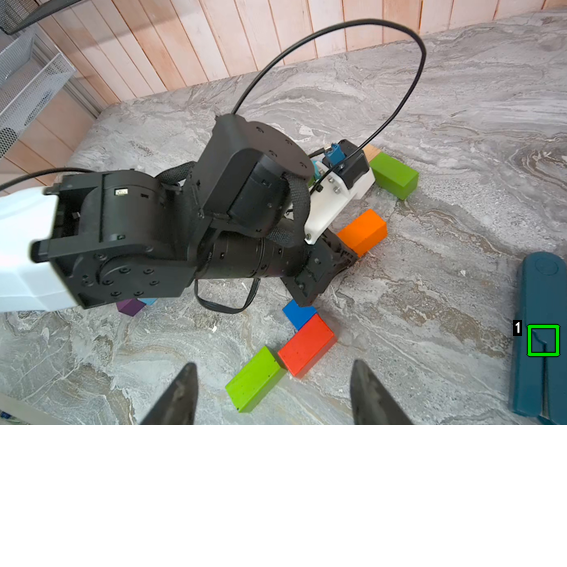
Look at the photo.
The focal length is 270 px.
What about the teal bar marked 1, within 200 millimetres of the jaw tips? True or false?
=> false
